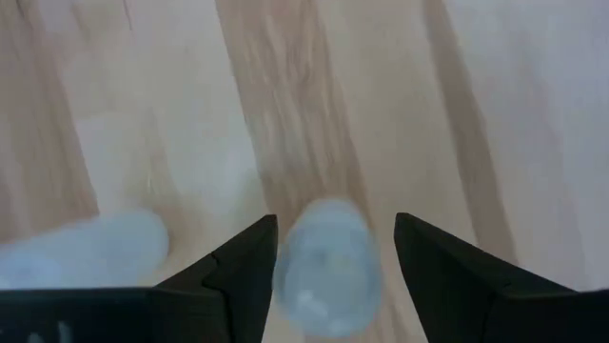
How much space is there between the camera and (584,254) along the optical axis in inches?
5.53

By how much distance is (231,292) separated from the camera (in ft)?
0.20

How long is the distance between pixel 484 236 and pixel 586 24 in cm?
10.3

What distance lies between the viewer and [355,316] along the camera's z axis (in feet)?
0.29

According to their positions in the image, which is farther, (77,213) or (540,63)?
(77,213)

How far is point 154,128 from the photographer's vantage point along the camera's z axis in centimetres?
15.4

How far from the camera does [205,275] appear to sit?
6.3 centimetres

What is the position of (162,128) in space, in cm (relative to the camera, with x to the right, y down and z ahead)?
(-7.3, -2.3, 15.3)

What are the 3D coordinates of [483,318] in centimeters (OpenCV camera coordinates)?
(3.5, 2.8, 6.0)

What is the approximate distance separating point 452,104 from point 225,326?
131mm

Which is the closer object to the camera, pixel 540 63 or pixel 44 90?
pixel 540 63

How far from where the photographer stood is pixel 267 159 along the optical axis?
150mm

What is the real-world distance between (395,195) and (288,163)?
2.09 inches

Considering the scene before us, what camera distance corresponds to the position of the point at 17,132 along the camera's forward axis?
0.16 metres

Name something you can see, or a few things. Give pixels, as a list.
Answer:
- small white bottle (328,270)

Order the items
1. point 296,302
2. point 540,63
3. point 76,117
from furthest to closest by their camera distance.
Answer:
1. point 76,117
2. point 540,63
3. point 296,302

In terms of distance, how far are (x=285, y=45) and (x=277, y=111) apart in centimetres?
3.1

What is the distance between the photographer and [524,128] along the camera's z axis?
0.14 metres
